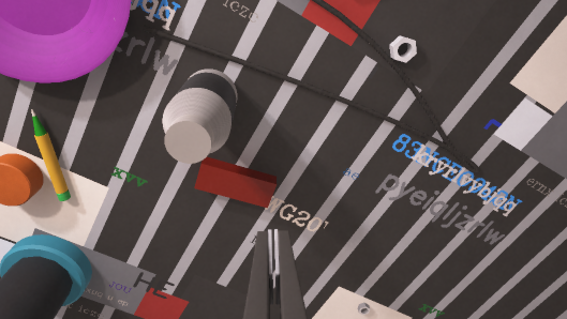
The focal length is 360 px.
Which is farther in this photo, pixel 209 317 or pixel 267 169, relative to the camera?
pixel 209 317

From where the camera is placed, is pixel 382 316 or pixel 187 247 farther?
pixel 382 316

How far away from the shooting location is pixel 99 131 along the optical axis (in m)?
0.34

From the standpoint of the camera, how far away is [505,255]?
432 millimetres

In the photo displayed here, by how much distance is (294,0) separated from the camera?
300mm

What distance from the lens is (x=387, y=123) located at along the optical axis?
1.156 feet

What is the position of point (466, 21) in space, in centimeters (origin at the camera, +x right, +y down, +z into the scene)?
(15.7, -11.9, 31.5)

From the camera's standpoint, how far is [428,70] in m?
0.33

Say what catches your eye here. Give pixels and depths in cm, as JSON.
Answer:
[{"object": "bottle", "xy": [199, 116], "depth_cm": 24.0}, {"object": "cylinder", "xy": [11, 179], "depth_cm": 33.3}, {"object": "block", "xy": [236, 182], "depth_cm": 35.3}, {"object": "plate", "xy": [32, 14], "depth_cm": 29.0}, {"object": "nut", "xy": [409, 50], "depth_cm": 31.7}, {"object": "marker", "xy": [50, 160], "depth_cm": 34.0}]

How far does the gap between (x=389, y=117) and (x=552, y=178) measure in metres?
0.20

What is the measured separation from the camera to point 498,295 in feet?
1.51

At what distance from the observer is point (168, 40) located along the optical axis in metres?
0.31

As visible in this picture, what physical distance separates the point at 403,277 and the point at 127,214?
32.6 cm

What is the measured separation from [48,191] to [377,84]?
344 mm

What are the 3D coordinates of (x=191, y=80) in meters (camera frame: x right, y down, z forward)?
(-0.074, -0.063, 0.286)

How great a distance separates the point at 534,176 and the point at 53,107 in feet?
1.58

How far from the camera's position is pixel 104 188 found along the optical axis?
1.206 ft

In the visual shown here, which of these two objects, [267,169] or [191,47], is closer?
[191,47]
